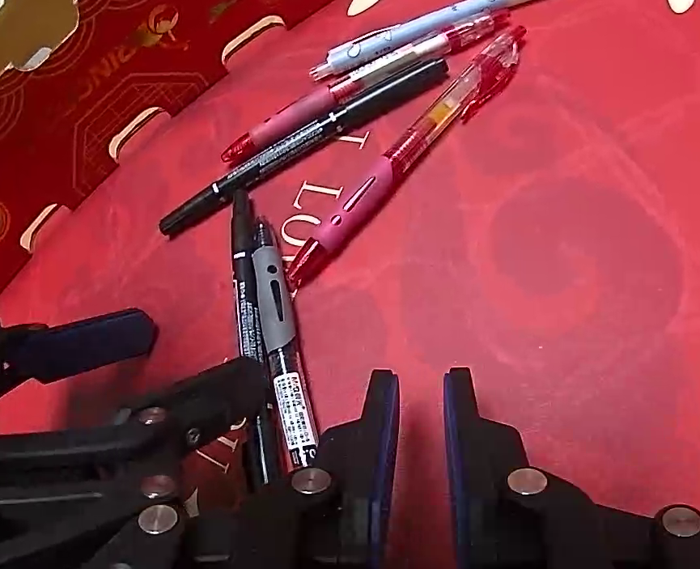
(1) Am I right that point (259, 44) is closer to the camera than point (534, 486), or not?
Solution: Nope.
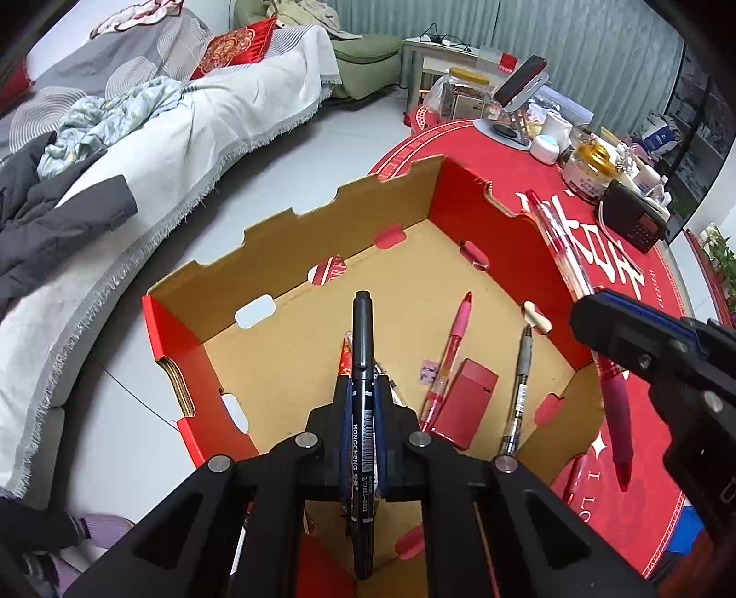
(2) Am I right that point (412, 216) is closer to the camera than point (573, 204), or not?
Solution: Yep.
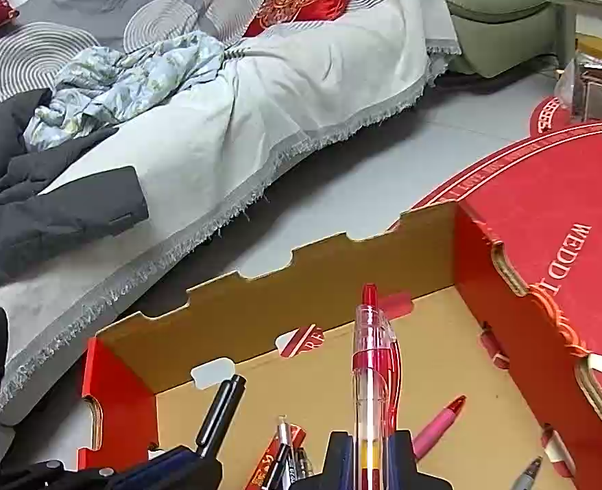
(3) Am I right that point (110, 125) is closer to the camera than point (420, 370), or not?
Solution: Nope.
